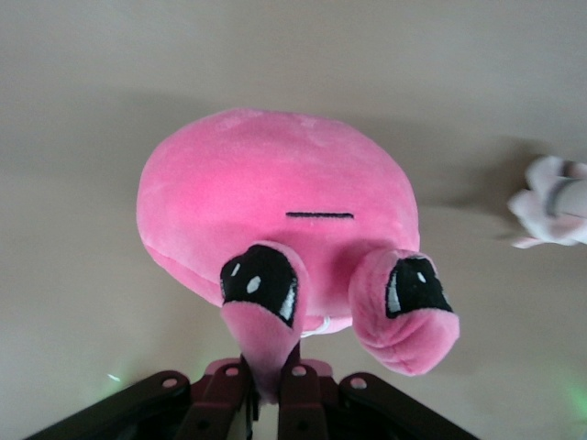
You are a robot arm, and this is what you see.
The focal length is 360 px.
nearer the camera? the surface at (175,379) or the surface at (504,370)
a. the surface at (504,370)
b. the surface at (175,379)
b
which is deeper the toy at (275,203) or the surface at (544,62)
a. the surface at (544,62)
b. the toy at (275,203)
a
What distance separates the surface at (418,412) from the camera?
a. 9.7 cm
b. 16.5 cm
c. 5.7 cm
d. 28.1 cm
a
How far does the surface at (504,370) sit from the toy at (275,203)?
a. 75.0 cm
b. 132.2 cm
a
